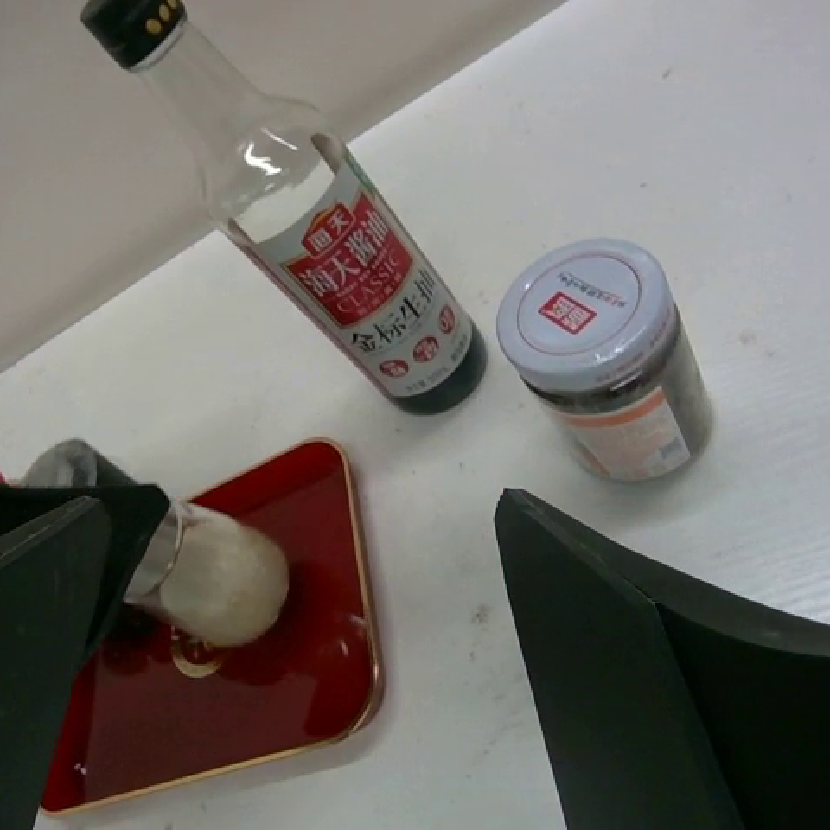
**Question:** Would moving the gripper 20 cm in its pointing direction leave it still before the tall black-capped red-labelled bottle at (287, 191)? Write 1 for yes and 0 for no.
**Answer:** 0

**Question:** What is the remaining forward travel for the fingers to reach the red tray at (168, 709)? Give it in cm.
**Answer:** 4.3

**Question:** Would you need to slide right to line up with the red tray at (168, 709)? Write 1 for yes and 0 for no.
**Answer:** 0

